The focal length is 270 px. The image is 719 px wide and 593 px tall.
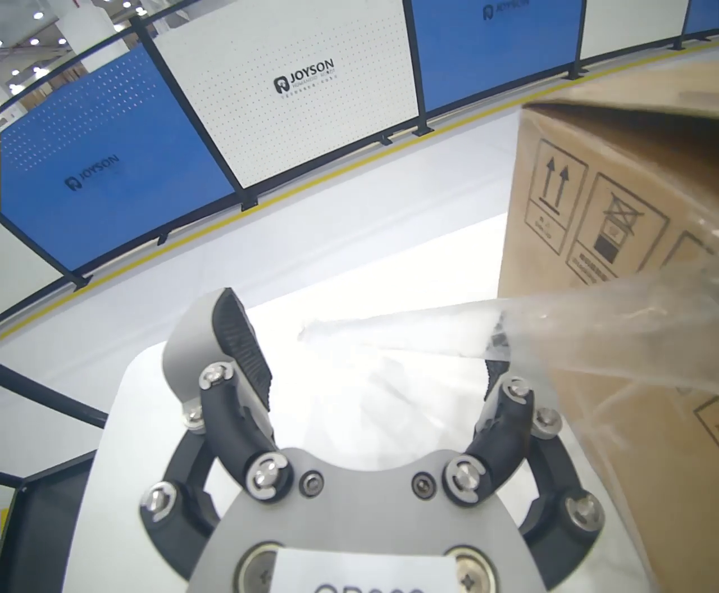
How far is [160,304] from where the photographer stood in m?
1.477

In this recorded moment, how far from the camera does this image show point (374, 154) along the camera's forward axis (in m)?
2.059

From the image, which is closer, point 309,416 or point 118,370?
point 309,416

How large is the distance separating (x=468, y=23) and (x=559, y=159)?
2.524 meters

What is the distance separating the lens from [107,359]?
1.282 metres

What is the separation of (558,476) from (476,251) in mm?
255

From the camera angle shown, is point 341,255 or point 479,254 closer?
point 479,254

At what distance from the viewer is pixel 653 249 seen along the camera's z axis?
0.080m

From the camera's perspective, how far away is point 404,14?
1.594 metres

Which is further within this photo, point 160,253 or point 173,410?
point 160,253

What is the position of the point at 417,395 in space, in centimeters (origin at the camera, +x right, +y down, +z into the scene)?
(4.0, 7.8, 21.2)

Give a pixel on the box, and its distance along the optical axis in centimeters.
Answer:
[617, 225], 9.3 centimeters

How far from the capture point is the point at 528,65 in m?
2.024

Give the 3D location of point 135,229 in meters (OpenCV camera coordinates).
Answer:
(-1.677, -0.492, 1.864)

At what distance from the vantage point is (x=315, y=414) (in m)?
0.225

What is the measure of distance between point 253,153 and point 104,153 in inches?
34.50

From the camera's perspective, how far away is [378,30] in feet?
5.298

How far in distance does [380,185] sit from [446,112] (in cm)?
98.8
